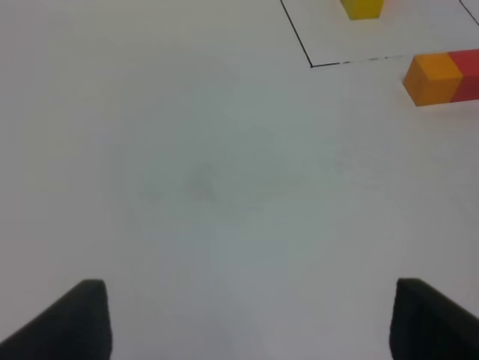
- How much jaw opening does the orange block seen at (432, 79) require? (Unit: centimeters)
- 6.0 centimetres
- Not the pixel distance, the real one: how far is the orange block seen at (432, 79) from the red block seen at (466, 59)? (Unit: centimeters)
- 5.0 centimetres
